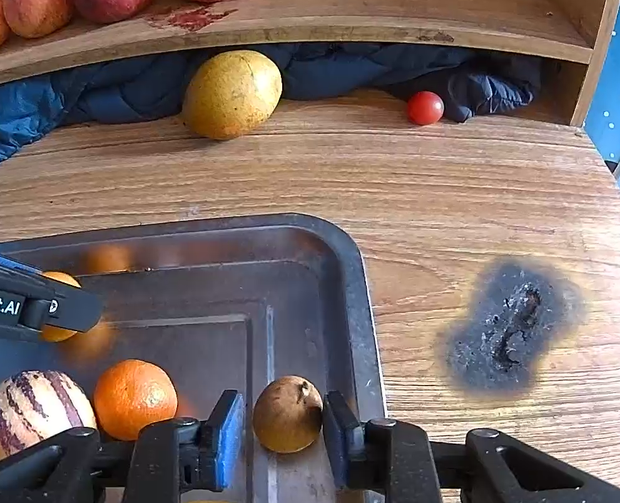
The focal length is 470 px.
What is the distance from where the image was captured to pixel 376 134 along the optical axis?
29.8 centimetres

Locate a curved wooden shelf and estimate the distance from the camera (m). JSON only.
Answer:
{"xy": [341, 17], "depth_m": 0.276}

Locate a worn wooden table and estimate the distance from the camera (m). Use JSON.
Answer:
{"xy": [403, 185], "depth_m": 0.265}

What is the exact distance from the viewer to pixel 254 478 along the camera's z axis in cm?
16.3

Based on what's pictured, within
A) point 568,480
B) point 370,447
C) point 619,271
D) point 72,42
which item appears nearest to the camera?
point 568,480

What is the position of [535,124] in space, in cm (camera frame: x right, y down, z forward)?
(16.6, -9.5, 30.7)

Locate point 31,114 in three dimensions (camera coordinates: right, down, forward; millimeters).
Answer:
(-216, -112, 310)

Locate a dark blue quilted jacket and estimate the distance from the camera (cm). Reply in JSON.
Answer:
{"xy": [78, 104], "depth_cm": 31.7}

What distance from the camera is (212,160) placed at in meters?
0.288

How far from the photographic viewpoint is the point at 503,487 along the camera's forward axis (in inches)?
2.60

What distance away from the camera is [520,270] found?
0.223 m

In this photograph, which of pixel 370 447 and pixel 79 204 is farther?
pixel 79 204

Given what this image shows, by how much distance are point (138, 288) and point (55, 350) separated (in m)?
0.053

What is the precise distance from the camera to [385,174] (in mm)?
272

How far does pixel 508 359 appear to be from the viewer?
0.191 meters

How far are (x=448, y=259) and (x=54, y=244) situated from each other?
20.8cm

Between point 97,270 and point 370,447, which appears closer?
point 370,447

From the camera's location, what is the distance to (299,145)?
29.4 centimetres

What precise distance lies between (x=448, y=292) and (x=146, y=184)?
18.8 centimetres

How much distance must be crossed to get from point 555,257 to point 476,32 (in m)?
0.149
